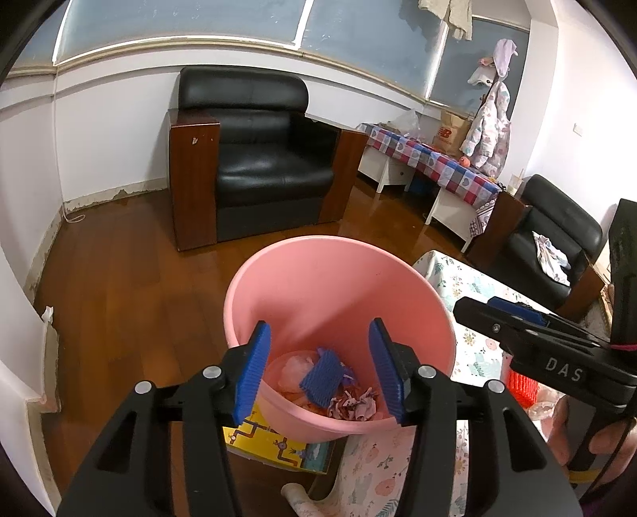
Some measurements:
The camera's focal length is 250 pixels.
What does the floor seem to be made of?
Brown wood or wood-look boards
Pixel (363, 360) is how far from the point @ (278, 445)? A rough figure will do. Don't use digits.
nineteen centimetres
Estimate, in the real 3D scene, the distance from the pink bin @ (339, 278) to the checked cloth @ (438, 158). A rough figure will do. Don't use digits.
one hundred fifty-six centimetres
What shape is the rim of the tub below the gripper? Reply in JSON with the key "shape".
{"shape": "round"}
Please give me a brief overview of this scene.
A gripper with blue-tipped jaws is held over a tub with some crumpled items inside, in a room with white walls and a row of windows. Dark armchairs stand by the walls, with a cloth-covered table between them and some clothes hanging near the window. Part of a person's hand shows at the right edge.
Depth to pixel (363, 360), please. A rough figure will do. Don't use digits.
thirty-six centimetres
